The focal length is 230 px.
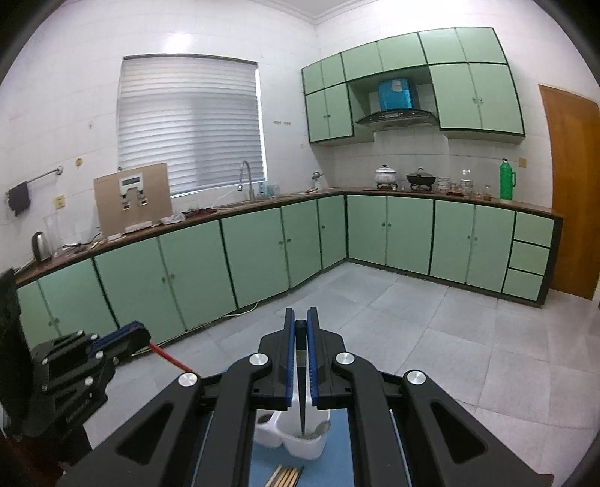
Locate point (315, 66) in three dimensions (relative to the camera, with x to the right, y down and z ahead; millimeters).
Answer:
(183, -2212, 2037)

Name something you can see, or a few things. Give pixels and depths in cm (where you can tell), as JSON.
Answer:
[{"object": "sink tap", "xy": [252, 192], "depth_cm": 195.7}, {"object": "blue mat", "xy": [338, 461]}, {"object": "green flask", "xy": [507, 180]}, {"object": "black chopstick", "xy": [302, 390]}]

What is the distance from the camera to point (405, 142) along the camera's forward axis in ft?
6.899

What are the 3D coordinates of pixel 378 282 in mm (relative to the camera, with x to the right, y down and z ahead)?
(704, 250, 1977)

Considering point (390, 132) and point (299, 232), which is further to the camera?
point (390, 132)

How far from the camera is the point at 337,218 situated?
2.257 m

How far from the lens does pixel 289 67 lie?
208.1 centimetres

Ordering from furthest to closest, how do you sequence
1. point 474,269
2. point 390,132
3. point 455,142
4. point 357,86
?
point 390,132, point 357,86, point 455,142, point 474,269

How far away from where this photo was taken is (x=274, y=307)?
1.731 m

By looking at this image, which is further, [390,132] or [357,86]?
[390,132]

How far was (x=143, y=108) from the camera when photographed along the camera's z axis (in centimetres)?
125.9

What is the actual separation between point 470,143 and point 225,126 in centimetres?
235.6

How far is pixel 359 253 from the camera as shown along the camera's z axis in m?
2.389

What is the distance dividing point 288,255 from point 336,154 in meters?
1.723

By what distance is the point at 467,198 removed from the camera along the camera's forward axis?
1.405m

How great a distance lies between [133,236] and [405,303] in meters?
1.887

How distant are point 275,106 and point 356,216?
1.482m

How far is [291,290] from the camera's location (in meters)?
1.992
